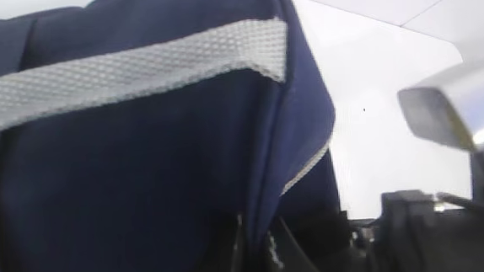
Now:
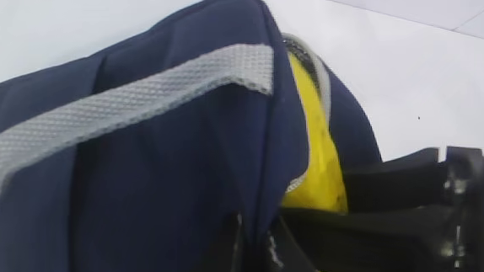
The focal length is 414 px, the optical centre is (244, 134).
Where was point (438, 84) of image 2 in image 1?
[384, 78]
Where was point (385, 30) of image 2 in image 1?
[336, 23]
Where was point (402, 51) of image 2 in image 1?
[351, 44]
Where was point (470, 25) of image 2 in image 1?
[416, 22]
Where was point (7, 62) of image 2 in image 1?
out of view
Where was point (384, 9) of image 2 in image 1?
[334, 2]
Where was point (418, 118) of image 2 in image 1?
[364, 110]
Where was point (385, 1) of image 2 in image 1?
out of view
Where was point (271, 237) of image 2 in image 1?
on the gripper
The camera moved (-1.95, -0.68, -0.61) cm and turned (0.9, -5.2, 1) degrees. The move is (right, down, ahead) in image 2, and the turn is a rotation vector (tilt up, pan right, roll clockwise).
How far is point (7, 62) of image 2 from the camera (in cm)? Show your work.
Same point in image 1: out of view, so can't triangulate
Depth by eye ~ 34.8 cm
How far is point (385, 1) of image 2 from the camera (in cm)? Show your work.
Same point in image 1: out of view, so can't triangulate
Depth by eye ~ 61.2 cm
